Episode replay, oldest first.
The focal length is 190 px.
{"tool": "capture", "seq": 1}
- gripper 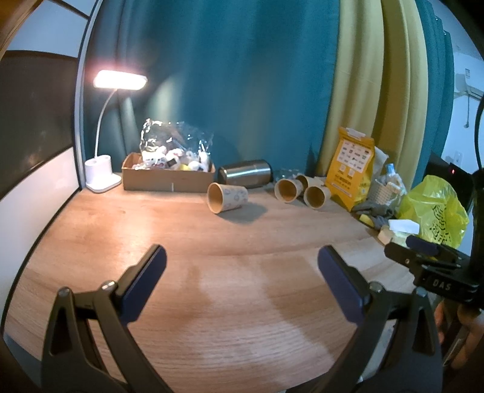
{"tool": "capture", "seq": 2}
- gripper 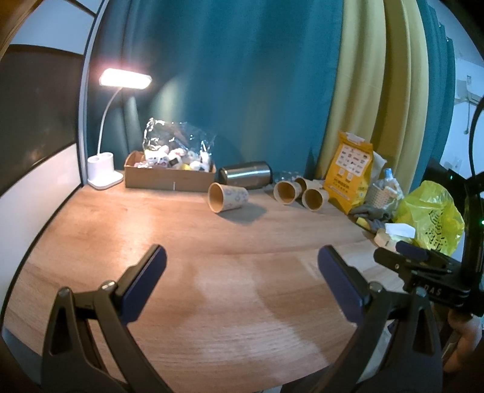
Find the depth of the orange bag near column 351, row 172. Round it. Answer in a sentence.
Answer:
The orange bag near column 351, row 172 lies at roughly 55 cm from the camera.
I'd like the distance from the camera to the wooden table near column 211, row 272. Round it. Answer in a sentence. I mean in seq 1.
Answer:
From where the picture was taken, the wooden table near column 211, row 272 is about 28 cm away.
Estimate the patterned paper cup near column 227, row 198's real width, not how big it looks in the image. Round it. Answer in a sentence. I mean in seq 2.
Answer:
The patterned paper cup near column 227, row 198 measures 6 cm across.
